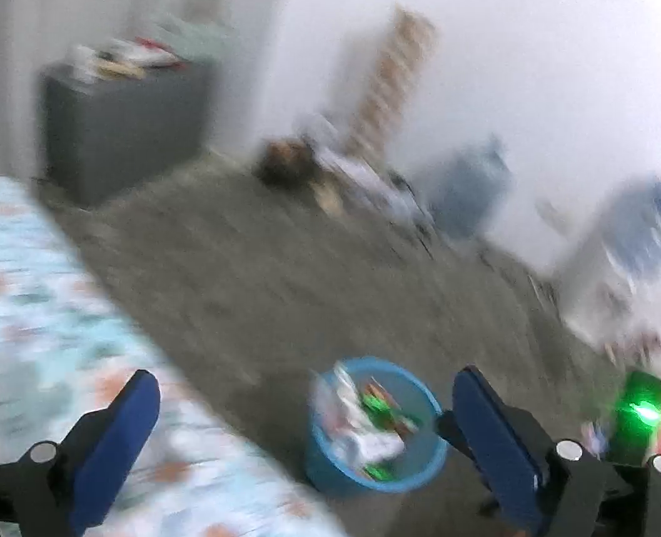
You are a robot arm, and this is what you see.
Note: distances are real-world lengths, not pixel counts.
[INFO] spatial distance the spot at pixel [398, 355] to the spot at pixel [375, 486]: 49.7 centimeters
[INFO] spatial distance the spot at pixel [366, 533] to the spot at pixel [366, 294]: 69.2 centimeters
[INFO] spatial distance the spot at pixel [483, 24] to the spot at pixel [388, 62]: 44.0 centimeters
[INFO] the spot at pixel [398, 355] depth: 100.5 centimeters
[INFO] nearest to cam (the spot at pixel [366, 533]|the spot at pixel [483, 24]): The spot at pixel [366, 533]
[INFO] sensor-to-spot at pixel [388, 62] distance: 137.9 centimeters
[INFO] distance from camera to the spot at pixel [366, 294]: 115.4 centimeters
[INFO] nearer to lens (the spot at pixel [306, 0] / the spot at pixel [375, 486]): The spot at pixel [375, 486]
